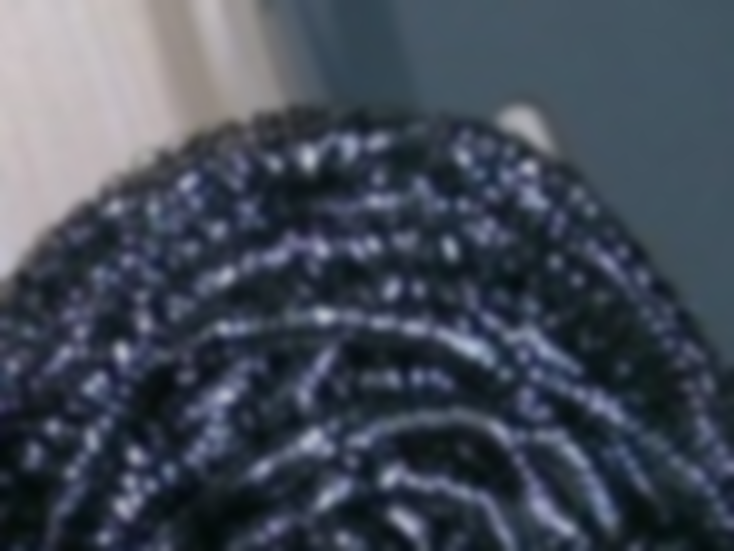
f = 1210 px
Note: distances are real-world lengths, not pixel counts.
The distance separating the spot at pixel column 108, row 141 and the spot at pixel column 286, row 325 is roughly 112 mm.
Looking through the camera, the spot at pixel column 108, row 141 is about 177 mm away.
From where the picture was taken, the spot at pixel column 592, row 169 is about 186 mm away.
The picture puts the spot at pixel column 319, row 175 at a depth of 77 mm.
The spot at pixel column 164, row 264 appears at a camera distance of 74 mm.
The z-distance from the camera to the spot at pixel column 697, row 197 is 188 mm.
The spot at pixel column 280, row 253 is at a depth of 74 mm.
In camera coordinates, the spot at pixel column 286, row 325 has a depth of 73 mm.
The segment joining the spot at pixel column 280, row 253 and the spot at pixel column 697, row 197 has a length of 126 mm.
